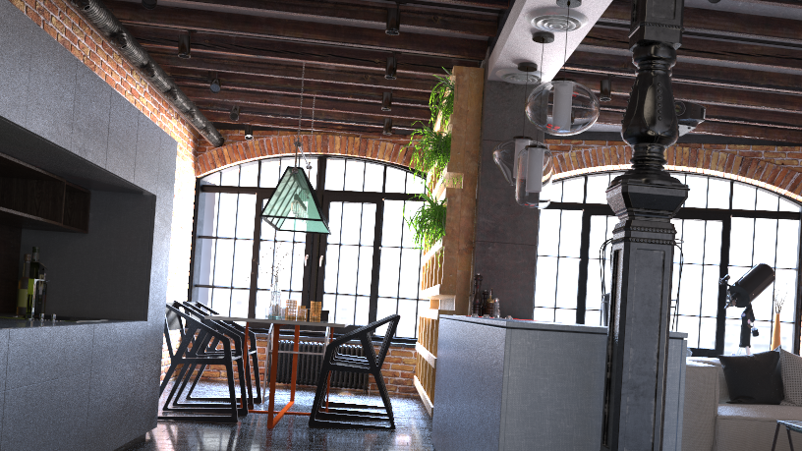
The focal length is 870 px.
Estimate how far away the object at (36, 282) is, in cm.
475.1
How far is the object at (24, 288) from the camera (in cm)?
462.2
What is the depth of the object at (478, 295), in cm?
560.2
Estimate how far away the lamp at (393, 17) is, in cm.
527.1
